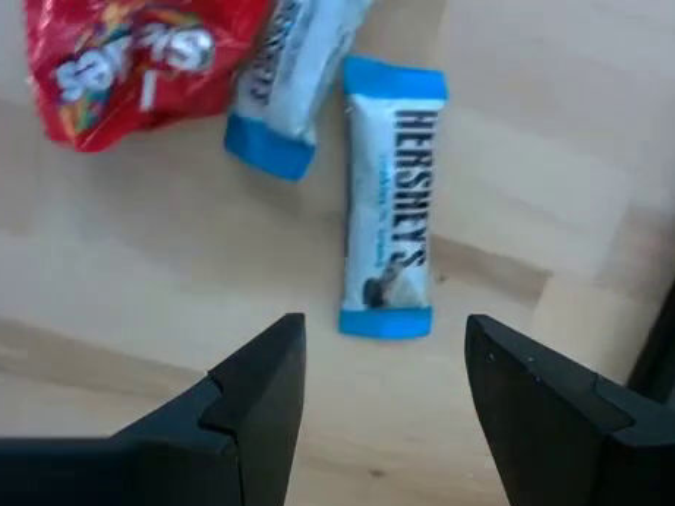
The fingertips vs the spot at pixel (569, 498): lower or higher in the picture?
The fingertips are higher in the picture.
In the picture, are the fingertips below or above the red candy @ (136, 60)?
In the picture, the fingertips are below the red candy @ (136, 60).
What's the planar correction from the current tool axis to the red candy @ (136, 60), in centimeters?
The alignment correction needed for the red candy @ (136, 60) in the end effector's frame is 7.3 centimeters left and 6.2 centimeters up.
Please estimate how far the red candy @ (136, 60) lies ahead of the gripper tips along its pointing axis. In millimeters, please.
52 millimeters in the pointing direction.
